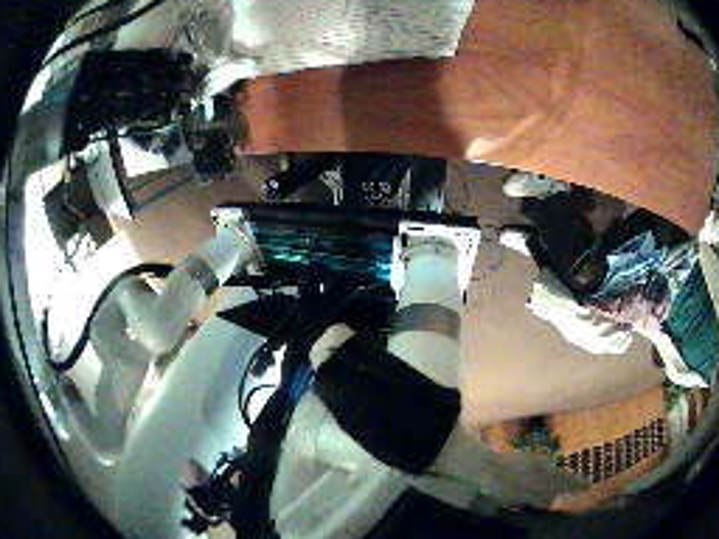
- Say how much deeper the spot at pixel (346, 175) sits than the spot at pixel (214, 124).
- Looks like 49.4 centimeters.
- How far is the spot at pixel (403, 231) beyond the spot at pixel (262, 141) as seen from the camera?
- 7.5 centimeters farther.
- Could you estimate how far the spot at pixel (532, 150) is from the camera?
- It's roughly 15.7 centimeters from the lens.
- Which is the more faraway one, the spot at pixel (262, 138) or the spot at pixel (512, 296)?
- the spot at pixel (512, 296)
